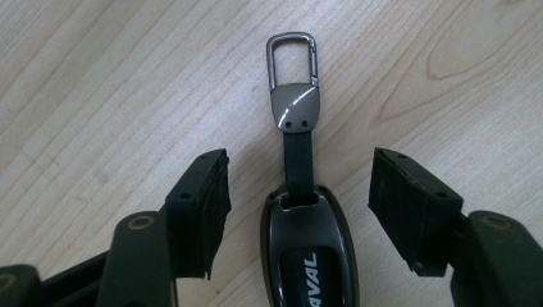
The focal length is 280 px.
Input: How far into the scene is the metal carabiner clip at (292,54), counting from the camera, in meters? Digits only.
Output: 0.124
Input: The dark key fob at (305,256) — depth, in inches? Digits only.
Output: 4.5
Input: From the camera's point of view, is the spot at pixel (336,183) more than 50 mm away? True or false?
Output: true
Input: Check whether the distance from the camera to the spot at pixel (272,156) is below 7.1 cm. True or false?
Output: false
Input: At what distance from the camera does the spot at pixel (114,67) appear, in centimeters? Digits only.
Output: 12.7
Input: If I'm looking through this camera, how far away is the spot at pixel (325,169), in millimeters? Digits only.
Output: 131
